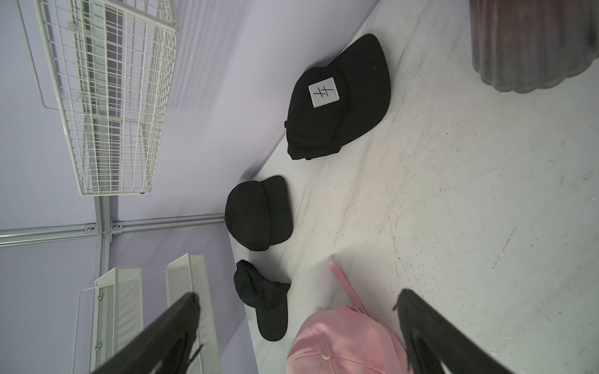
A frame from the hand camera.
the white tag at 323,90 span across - 5.1 cm
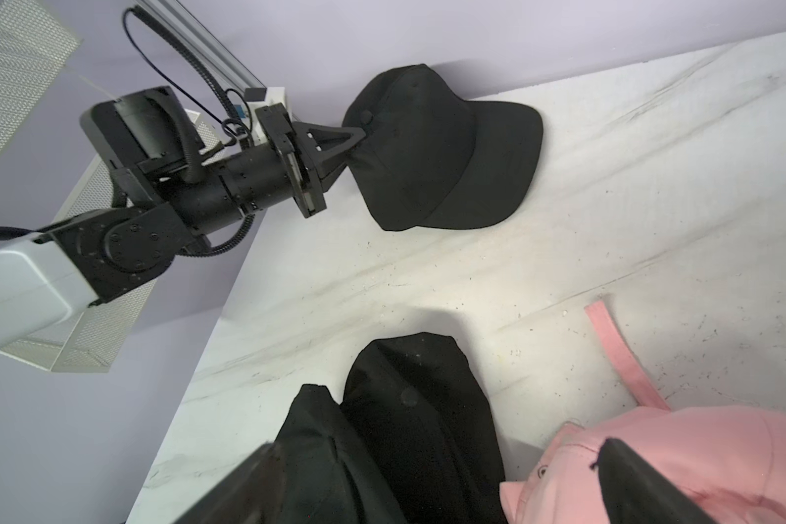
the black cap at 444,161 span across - 21.7 cm
